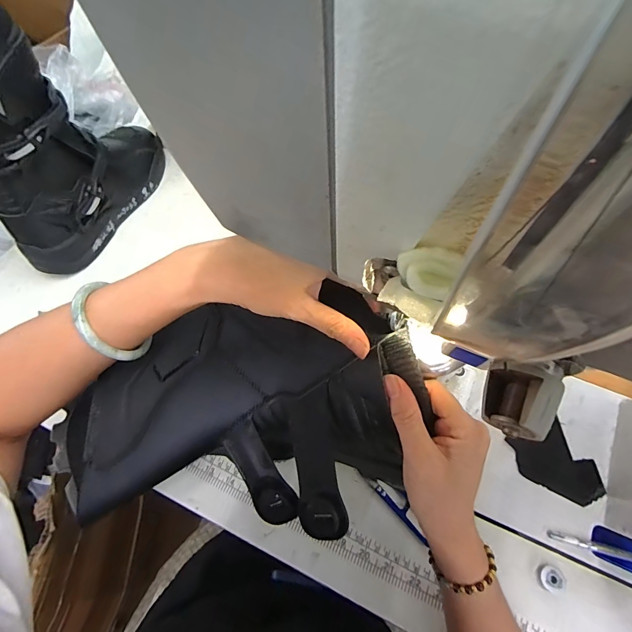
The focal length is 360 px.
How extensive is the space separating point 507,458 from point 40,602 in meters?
0.632

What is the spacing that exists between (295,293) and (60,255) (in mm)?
426

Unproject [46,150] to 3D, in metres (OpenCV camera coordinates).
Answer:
(-0.313, -0.193, 0.424)

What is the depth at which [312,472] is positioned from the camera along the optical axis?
264 millimetres

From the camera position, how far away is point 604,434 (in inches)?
15.84

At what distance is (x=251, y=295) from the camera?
247 millimetres

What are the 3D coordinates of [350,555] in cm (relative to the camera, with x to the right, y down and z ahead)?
(3.4, 23.6, 36.0)

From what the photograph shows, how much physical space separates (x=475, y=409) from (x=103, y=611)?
27.01 inches

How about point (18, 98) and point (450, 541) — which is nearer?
point (450, 541)

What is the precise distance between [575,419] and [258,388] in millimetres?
363

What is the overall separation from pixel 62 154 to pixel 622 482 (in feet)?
2.412

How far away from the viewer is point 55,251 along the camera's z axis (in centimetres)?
49.3

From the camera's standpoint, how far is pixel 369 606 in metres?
0.343

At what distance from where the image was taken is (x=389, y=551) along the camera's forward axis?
0.361 meters

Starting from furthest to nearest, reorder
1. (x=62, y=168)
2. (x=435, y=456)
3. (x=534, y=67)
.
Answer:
1. (x=62, y=168)
2. (x=435, y=456)
3. (x=534, y=67)

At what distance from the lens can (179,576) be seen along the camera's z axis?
49.9 cm

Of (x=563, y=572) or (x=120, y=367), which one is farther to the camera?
(x=563, y=572)

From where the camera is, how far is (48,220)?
474 millimetres

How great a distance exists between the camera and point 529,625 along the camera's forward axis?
337 millimetres

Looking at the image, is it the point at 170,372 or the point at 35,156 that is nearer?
the point at 170,372

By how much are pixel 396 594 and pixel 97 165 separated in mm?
618

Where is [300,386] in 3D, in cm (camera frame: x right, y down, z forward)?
(-1.2, 5.3, 27.3)

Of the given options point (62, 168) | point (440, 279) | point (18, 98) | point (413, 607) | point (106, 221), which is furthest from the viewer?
point (106, 221)
